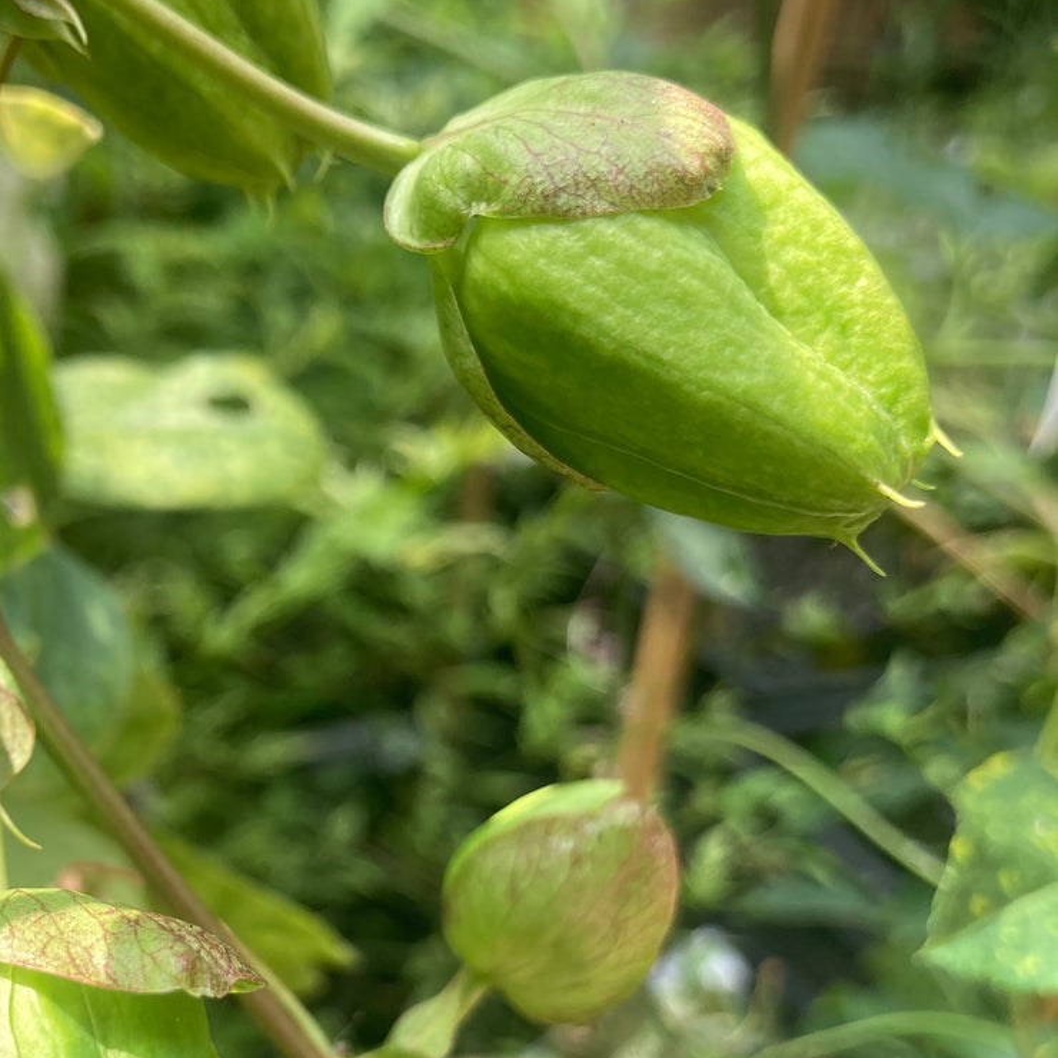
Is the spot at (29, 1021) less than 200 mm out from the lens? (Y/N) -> Y.
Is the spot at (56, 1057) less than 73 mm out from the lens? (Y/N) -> N.
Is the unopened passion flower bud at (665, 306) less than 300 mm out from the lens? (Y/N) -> Y.
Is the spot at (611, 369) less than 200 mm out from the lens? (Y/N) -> Y.
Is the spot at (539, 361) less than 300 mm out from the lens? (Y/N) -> Y.
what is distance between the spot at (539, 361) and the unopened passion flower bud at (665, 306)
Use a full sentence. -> The spot at (539, 361) and the unopened passion flower bud at (665, 306) sit about 12 mm from each other.
